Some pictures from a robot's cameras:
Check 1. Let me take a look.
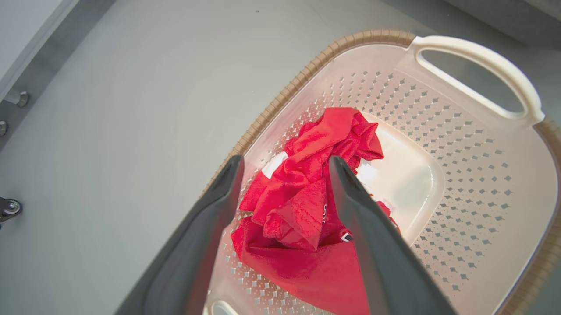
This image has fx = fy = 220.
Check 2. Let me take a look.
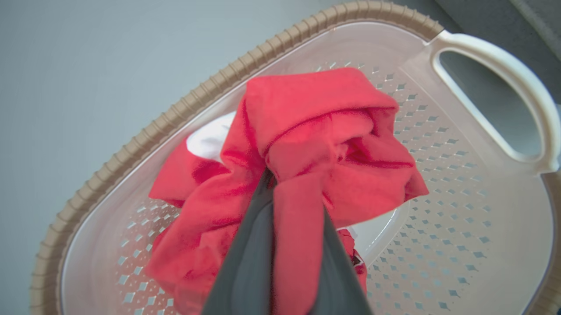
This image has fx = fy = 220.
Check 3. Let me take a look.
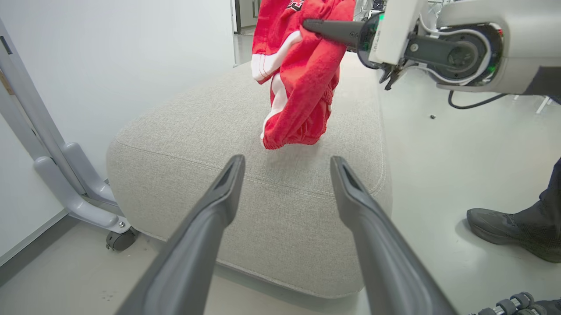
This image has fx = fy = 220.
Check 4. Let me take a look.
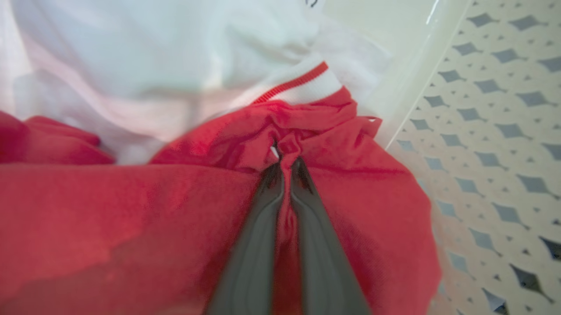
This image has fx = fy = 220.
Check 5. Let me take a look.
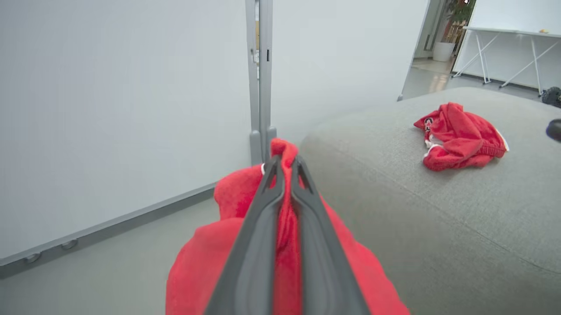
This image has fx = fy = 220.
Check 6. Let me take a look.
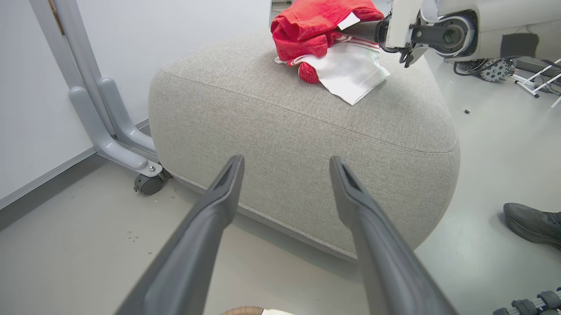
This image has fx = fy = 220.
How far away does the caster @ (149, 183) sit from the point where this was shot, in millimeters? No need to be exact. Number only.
526
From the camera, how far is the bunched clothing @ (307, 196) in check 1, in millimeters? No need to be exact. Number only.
205
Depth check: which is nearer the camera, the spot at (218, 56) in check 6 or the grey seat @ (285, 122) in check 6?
grey seat @ (285, 122) in check 6
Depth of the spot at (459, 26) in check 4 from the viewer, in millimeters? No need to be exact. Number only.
105
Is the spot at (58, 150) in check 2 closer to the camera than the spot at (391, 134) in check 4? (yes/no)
no
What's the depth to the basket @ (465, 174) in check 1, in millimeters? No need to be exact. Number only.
253
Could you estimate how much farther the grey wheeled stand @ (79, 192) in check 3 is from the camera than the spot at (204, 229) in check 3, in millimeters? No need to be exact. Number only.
504
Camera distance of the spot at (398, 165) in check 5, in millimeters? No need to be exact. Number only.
402
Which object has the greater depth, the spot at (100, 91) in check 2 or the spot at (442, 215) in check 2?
spot at (100, 91) in check 2
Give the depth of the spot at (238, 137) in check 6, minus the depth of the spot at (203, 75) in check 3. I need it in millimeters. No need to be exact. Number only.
-701
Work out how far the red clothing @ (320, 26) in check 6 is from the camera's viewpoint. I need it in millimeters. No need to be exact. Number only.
292
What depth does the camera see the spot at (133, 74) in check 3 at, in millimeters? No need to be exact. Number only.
680
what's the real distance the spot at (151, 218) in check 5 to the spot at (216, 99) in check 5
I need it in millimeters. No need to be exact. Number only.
445
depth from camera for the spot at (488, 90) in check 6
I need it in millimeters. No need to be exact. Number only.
1669
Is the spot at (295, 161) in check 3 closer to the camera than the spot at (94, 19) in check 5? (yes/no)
yes
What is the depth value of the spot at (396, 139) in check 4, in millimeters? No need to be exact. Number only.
133
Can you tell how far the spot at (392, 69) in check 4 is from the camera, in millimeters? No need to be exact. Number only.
124
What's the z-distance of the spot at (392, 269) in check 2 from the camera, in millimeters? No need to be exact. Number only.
235
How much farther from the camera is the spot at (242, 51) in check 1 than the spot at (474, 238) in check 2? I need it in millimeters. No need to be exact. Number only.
199
